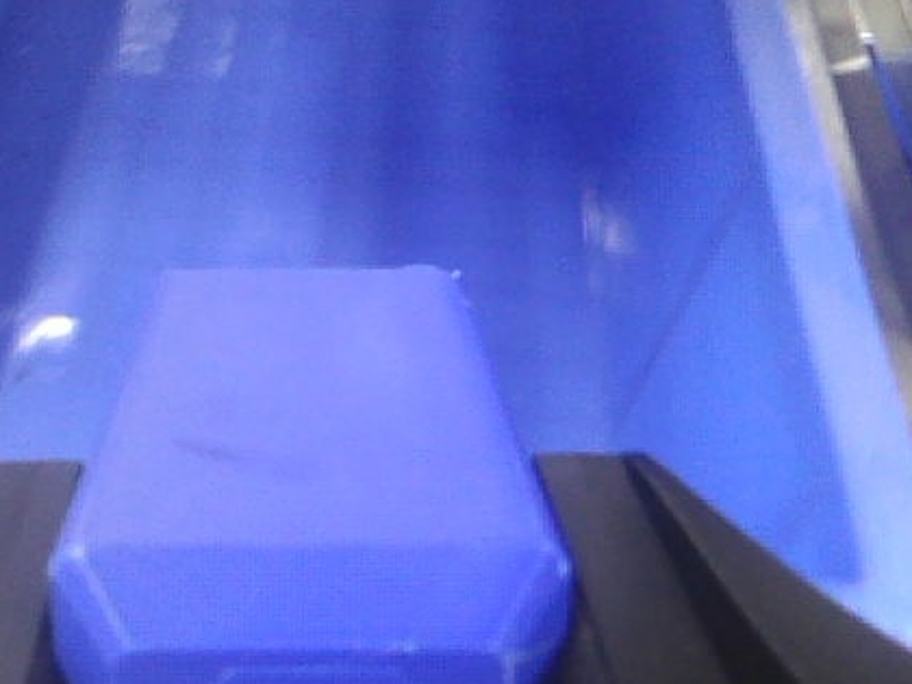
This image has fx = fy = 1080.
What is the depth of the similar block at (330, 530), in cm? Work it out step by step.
Actual size ≈ 4.0 cm
Edges: (66, 530), (556, 530)
Apparent size = 556 - 66 = 490 px
Distance from the camera = focal length * actual size / apparent size = 1080 * 4.0 / 490 = 8.8 cm
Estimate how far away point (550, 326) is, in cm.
45.8
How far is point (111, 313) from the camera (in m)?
0.46
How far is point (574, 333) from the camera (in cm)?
45.4
